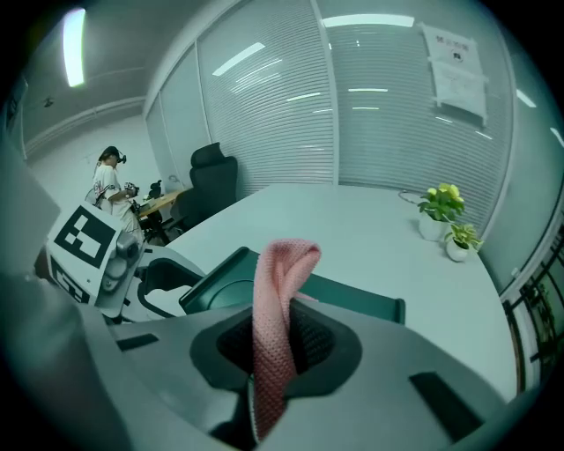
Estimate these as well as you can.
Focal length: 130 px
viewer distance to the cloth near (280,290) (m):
0.09
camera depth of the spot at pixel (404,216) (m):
0.36
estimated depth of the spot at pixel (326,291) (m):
0.14
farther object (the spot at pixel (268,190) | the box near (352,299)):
spot at pixel (268,190)
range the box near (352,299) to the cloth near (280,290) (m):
0.09
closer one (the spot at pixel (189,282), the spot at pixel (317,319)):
spot at pixel (317,319)
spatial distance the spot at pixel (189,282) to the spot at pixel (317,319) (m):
0.19
